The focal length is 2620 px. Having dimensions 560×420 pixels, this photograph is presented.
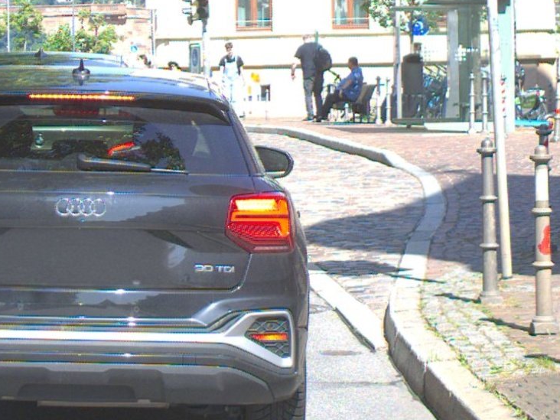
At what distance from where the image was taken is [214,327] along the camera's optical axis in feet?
31.1

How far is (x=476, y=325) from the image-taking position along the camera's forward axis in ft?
44.6

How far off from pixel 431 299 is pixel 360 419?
3.48 meters

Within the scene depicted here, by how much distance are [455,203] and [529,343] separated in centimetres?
1266

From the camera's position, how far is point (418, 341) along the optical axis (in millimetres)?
13641

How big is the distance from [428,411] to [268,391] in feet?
8.36

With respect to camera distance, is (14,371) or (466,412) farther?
(466,412)

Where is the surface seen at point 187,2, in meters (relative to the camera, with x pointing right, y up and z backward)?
(-2.59, 5.76, -73.36)

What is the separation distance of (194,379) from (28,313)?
2.13 feet

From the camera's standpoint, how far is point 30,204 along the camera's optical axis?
955cm

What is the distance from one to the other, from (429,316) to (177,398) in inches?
192

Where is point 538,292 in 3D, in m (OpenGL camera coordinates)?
(1.49, -0.47, -15.31)

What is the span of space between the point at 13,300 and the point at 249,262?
34.2 inches

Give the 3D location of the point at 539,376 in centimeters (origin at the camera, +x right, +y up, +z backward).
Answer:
(113, -72, -1158)

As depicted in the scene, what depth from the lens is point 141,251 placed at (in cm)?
965

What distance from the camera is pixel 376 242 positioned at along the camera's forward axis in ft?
68.2

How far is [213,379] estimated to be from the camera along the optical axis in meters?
9.52

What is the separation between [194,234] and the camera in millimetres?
9506

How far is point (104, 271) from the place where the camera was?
31.3 ft
